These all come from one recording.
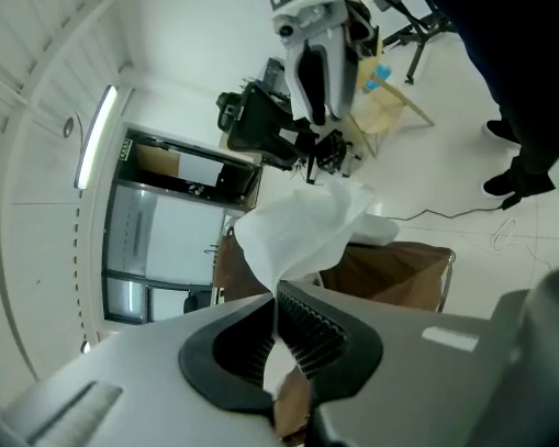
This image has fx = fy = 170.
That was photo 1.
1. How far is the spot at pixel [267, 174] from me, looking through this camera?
That's 2.92 m.
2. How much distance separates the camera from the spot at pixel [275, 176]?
It's 2.64 m away.
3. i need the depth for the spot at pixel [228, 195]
About 3.14 m from the camera.
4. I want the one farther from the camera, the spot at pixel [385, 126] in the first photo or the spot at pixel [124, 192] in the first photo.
The spot at pixel [124, 192] in the first photo is deeper.
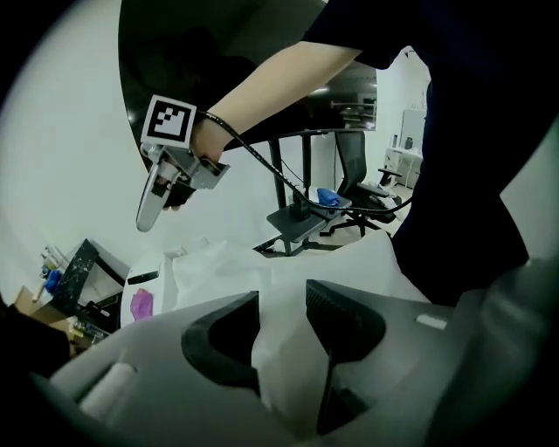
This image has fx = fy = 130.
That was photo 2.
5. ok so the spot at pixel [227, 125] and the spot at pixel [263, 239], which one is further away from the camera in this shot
The spot at pixel [263, 239].
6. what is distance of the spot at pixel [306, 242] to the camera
I'd estimate 1.14 m.
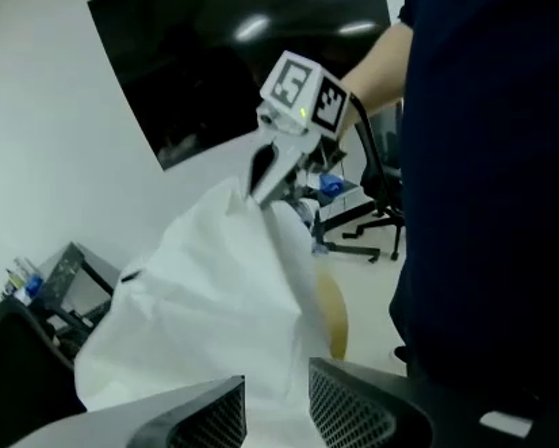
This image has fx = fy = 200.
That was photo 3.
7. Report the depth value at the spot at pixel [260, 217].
I'd say 0.27 m.
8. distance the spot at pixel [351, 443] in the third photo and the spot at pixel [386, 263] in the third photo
Estimated: 1.46 m.
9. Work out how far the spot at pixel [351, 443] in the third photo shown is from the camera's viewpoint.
0.05 m from the camera.
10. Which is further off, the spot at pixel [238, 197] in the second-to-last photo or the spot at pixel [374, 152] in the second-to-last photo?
I think the spot at pixel [374, 152] in the second-to-last photo.
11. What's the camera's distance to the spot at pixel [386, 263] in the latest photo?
About 1.31 m from the camera.
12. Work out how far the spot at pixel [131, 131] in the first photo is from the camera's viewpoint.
Somewhere near 1.96 m.
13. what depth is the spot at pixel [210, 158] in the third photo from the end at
I'd estimate 2.76 m.
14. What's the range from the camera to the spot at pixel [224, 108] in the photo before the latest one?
It's roughly 0.17 m from the lens.
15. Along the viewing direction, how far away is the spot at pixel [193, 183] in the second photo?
It's about 0.19 m away.
